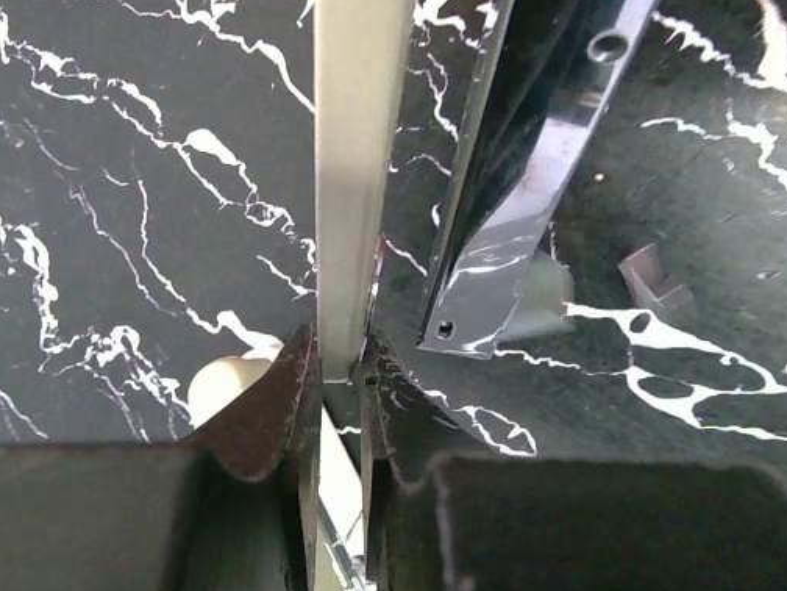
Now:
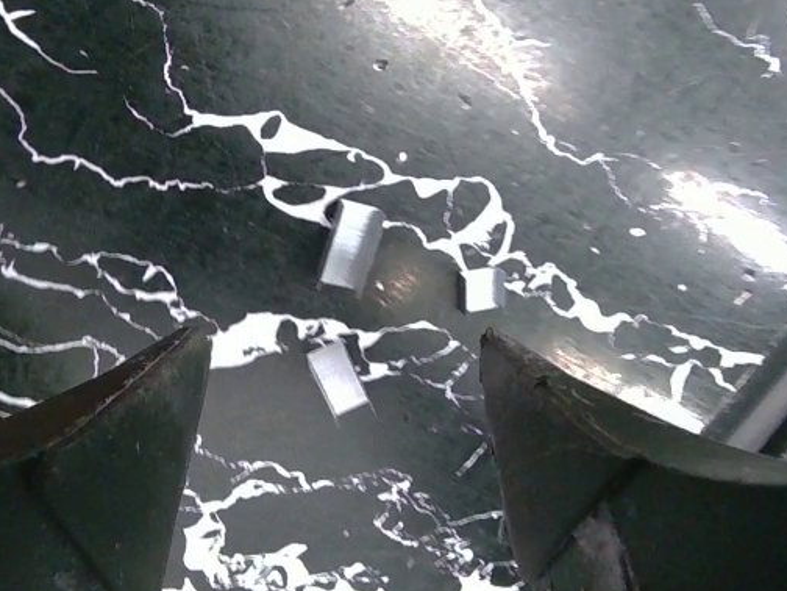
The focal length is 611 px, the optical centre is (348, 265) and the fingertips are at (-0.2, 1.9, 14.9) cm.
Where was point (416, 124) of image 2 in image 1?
out of view
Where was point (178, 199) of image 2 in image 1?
[548, 374]
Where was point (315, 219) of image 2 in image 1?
[679, 415]
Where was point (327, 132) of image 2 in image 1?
[699, 333]
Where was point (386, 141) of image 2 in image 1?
[770, 349]
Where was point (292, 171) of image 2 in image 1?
[658, 365]
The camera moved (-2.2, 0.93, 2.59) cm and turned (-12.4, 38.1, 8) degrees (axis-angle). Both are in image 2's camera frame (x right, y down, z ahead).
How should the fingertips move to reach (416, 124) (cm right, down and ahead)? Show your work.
Same point in image 1: out of view, so can't triangulate
Depth by eye ~ 17.0 cm
Right of the camera = (x - centre x) * depth / focal length = (416 - 348) * 17.0 / 611 = 1.9 cm
Down from the camera = (y - centre y) * depth / focal length = (124 - 265) * 17.0 / 611 = -3.9 cm
Offset = (right, down, depth) - fingertips = (1.9, -3.9, 17.0) - (-0.2, 1.9, 14.9) = (2.1, -5.8, 2.1) cm
Would the fingertips close on that exact spot? no
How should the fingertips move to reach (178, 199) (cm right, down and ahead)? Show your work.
Same point in image 1: (548, 374)
Lens distortion: small
Without the rotation = (548, 374) rotated by (12.4, -38.1, -8) degrees = (129, 237)
Shift in x = 129 - 178 = -49 px
Pixels from centre = 129 - 348 = -219 px
Depth = (focal length * move right - pixels from centre * move ahead) / shift = (611 * (-2.2) - (-219) * 2.59) / (-49) = (-1344.2 - (-567.21)) / (-49) = -776.99 / (-49) = 15.9 cm
Right of the camera = (x - centre x) * depth / focal length = (178 - 348) * 15.9 / 611 = -4.4 cm
Down from the camera = (y - centre y) * depth / focal length = (199 - 265) * 15.9 / 611 = -1.7 cm
Offset = (right, down, depth) - fingertips = (-4.4, -1.7, 15.9) - (-0.2, 1.9, 14.9) = (-4.2, -3.6, 1.0) cm
Would the fingertips close on that exact spot? no
